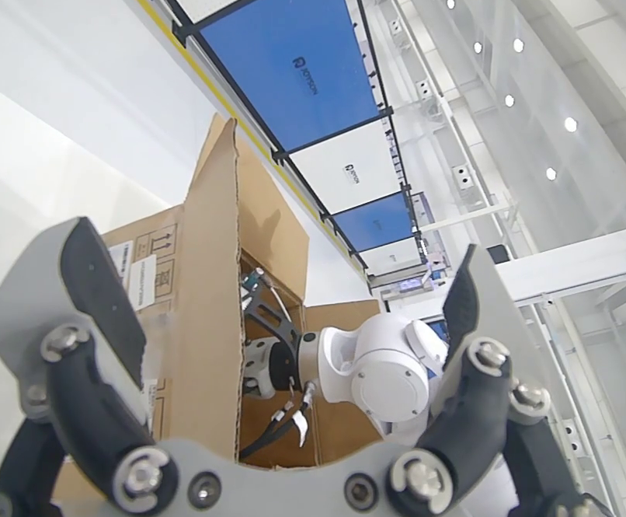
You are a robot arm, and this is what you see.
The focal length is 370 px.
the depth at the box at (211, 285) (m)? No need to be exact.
0.24m

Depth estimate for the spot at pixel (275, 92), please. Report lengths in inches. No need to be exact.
108in

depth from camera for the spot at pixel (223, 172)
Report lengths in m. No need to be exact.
0.26m

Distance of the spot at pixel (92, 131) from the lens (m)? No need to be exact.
1.32m

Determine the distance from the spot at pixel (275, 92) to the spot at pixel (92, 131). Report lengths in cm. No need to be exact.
172cm

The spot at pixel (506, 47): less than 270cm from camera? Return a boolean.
false

